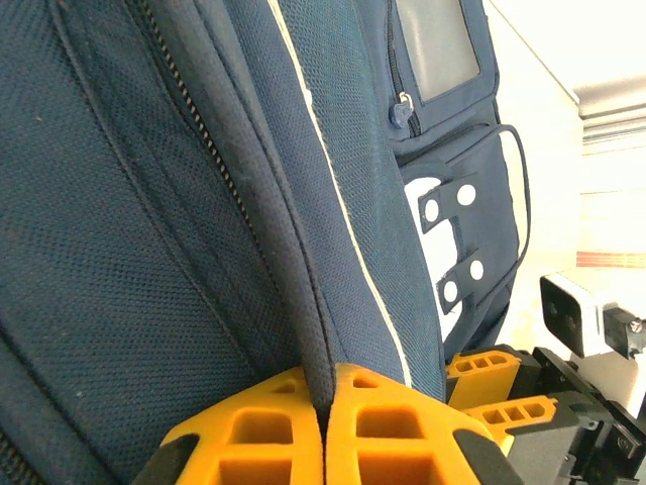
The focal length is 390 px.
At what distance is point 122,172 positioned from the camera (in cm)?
8.1

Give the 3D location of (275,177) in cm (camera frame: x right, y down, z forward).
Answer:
(-0.8, -1.2, 7.4)

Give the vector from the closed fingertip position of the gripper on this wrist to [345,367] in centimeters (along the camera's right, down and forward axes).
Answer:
(0.5, -0.6, -0.5)

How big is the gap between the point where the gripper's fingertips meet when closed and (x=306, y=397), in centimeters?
1.9

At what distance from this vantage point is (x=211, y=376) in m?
0.088

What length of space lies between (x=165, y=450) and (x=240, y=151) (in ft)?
0.167

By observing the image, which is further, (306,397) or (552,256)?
(552,256)

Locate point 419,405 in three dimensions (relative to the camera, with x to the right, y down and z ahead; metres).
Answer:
(0.018, 0.030, 0.071)

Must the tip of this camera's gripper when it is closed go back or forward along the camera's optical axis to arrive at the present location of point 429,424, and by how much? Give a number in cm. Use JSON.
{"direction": "back", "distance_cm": 2.9}

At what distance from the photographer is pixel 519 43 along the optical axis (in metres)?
0.495

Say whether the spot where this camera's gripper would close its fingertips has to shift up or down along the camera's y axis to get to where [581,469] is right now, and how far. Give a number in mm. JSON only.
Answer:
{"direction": "down", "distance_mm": 93}

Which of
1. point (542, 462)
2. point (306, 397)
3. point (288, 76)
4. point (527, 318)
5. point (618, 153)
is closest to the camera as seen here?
point (306, 397)

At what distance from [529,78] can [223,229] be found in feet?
1.862

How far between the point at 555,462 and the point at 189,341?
0.218 m

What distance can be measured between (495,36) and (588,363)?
372mm

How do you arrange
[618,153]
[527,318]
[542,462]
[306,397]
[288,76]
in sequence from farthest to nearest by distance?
[618,153]
[527,318]
[542,462]
[288,76]
[306,397]

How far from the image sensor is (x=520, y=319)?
496 mm

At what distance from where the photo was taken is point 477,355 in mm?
270

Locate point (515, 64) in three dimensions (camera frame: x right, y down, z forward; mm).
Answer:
(246, -220, 488)

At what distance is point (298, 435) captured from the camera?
63 mm

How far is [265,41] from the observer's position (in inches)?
3.54

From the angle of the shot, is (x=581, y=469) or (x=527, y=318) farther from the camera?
(x=527, y=318)

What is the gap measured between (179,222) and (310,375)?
0.042 meters

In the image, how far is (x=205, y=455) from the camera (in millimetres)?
58

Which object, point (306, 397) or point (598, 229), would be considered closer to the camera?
point (306, 397)

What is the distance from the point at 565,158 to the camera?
60.8cm
